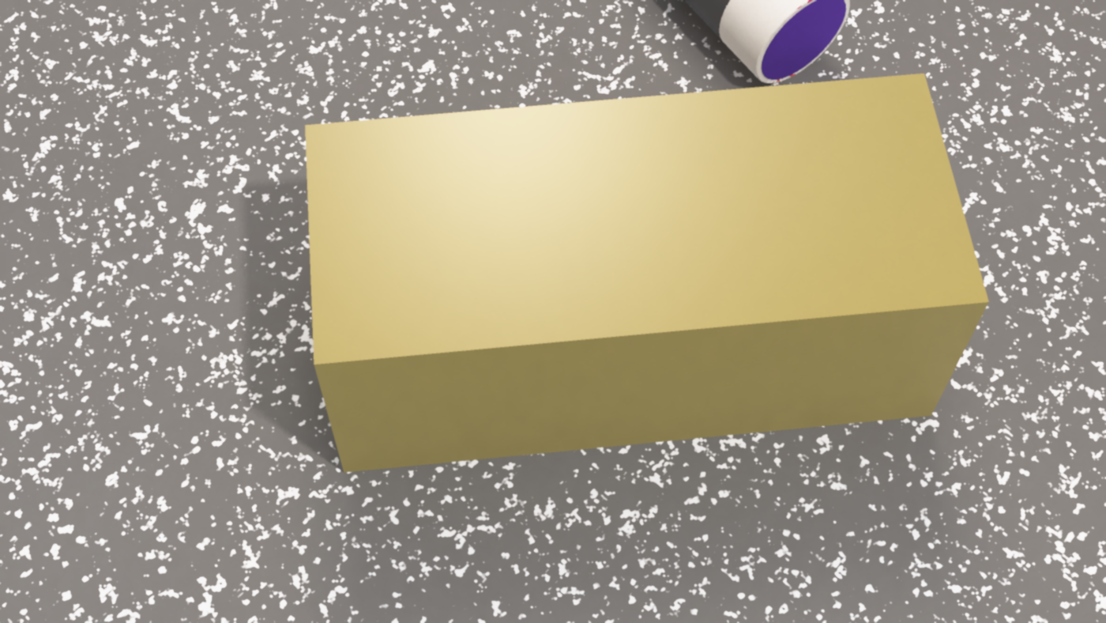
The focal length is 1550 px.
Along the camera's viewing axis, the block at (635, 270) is 27.1 cm out.
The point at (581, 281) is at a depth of 27.0 cm.
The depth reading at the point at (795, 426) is 30.6 cm.
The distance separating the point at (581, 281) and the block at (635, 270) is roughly 1.0 cm.
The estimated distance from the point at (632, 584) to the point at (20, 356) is 13.1 cm.
